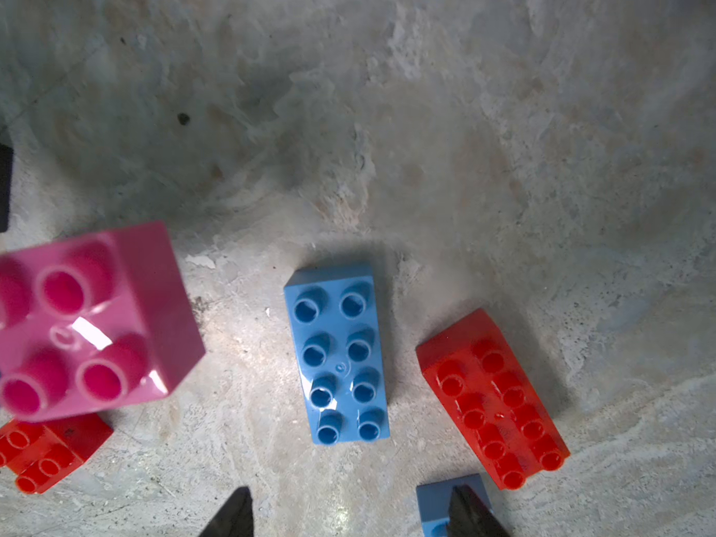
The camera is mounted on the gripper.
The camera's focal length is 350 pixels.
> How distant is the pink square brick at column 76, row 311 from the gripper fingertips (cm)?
7.7cm
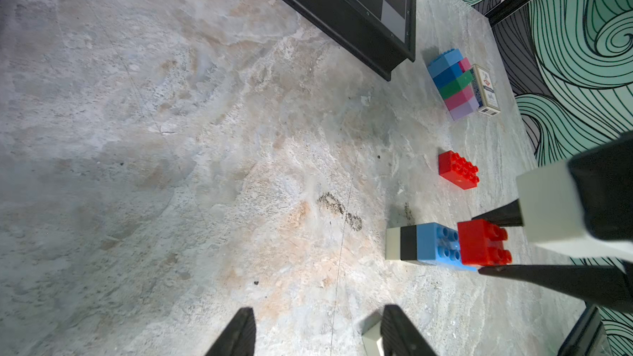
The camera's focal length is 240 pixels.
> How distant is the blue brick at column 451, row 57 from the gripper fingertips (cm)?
43.9cm
